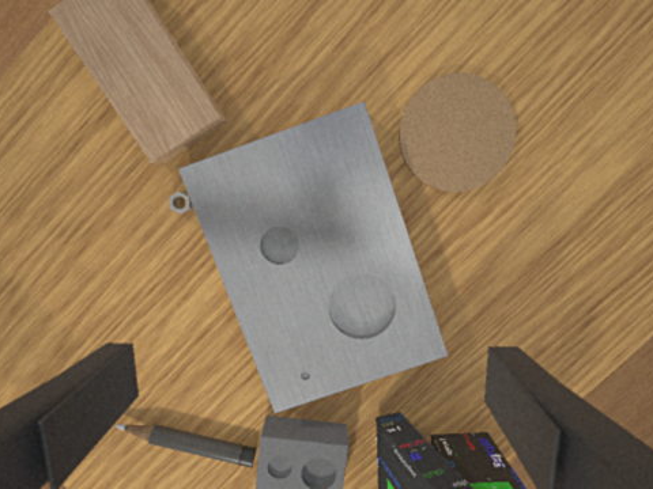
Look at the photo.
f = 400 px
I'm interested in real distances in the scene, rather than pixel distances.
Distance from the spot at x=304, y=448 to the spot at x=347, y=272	15.1 centimeters
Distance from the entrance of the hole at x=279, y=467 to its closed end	0.4 centimeters
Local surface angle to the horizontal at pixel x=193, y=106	0°
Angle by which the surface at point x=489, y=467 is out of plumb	0°
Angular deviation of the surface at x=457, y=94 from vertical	90°
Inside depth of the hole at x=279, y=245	1.0 centimeters
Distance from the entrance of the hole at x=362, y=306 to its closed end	0.9 centimeters
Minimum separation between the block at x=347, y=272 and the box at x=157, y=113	1.5 centimeters
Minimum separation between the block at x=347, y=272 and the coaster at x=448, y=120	2.0 centimeters
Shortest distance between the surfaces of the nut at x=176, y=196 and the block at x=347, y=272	0.6 centimeters
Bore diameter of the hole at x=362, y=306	5.4 centimeters
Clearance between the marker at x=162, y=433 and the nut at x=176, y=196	18.8 centimeters
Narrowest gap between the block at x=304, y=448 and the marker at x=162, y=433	0.4 centimeters
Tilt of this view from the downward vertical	7°
